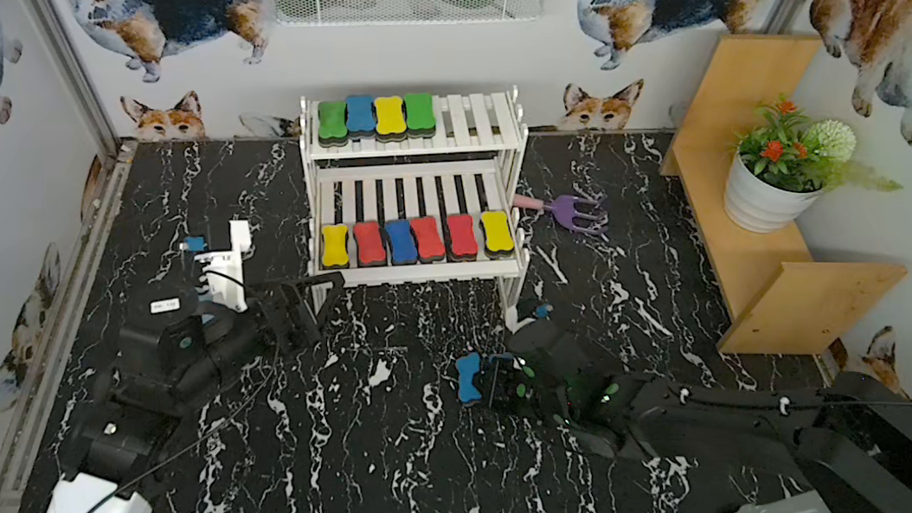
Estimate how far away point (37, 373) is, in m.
0.991
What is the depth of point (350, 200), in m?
0.983
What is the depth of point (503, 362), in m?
0.801
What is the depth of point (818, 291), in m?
0.825
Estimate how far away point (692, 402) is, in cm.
58.5
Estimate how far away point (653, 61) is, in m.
1.166
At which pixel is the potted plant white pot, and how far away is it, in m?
(784, 160), 0.901 m
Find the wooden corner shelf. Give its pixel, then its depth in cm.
(777, 299), 83.1 cm
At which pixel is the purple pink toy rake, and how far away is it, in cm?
(568, 208), 113.1 cm
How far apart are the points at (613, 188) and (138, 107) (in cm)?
89.4
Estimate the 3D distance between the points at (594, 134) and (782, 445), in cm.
83.8
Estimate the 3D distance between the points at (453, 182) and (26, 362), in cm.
71.3
